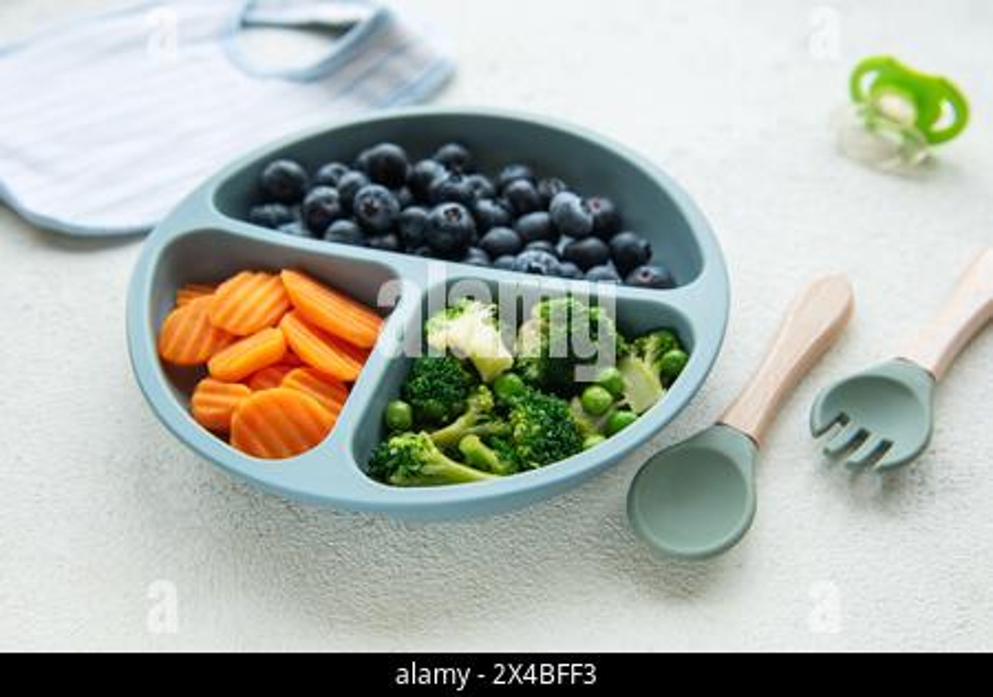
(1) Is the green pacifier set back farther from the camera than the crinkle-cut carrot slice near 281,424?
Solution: Yes.
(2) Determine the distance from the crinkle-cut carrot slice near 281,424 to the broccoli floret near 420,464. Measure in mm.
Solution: 47
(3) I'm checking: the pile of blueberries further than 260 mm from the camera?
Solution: Yes.
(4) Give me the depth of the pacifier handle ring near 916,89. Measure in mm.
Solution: 688
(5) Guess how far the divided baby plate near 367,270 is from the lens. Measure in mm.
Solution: 610
